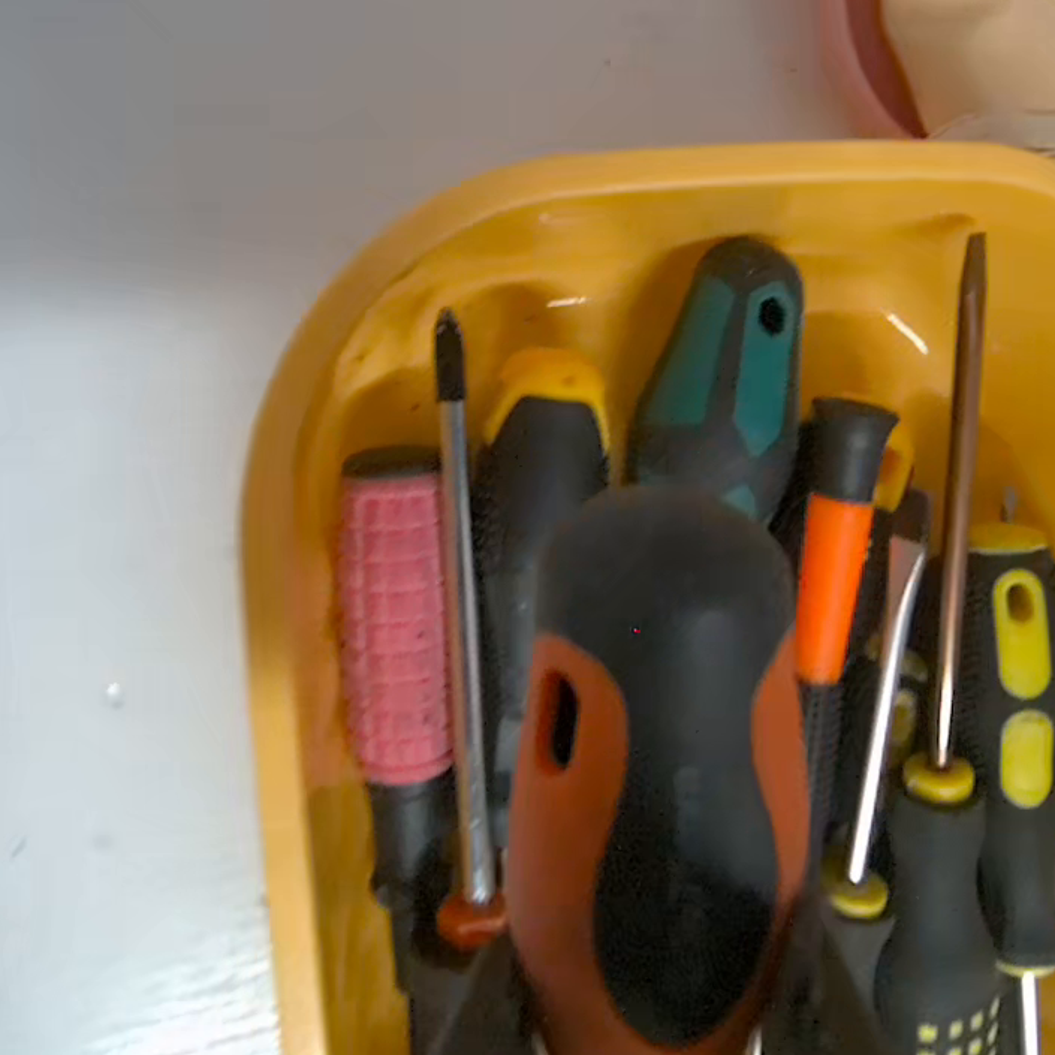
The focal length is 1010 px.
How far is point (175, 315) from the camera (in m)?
0.185
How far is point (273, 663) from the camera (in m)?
0.131
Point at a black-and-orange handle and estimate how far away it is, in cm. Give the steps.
Location: (657, 778)
Opposite edges: (509, 900), (795, 900)
Size in pixels = 795 − 509 = 286 px
True size ≈ 2.3 cm
Distance = focal length × true size / size in pixels = 1010 × 2.3 / 286 = 8.1 cm
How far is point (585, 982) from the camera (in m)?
0.079
